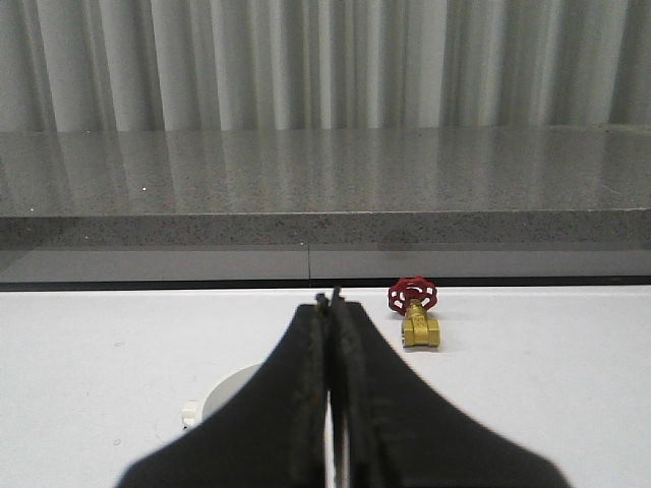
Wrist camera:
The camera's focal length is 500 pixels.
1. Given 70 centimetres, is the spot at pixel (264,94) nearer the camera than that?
No.
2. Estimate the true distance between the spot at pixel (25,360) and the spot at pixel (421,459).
About 53.0 centimetres apart.
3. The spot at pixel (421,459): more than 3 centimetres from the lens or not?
Yes.
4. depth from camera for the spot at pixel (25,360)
48.4 centimetres from the camera.
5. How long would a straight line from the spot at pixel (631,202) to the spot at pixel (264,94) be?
80.1 centimetres
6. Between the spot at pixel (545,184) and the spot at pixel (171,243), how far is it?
They're about 48.5 centimetres apart.
